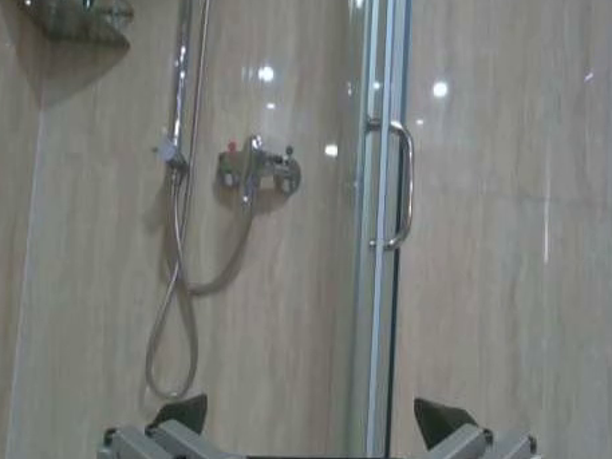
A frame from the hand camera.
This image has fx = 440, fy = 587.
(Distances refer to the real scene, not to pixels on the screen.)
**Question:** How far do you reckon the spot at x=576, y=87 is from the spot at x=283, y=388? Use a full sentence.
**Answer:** The distance separating the spot at x=576, y=87 and the spot at x=283, y=388 is roughly 94.0 cm.

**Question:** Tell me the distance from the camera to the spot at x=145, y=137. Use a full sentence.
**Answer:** Looking through the camera, the spot at x=145, y=137 is about 109.6 cm away.

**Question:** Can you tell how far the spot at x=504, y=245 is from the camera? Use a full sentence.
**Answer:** The spot at x=504, y=245 has a depth from the camera of 110.1 cm.

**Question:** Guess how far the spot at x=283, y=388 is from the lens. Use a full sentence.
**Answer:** The spot at x=283, y=388 lies at roughly 102.8 cm from the camera.

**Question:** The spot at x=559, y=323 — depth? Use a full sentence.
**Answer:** Along the camera's viewing axis, the spot at x=559, y=323 is 108.4 cm out.

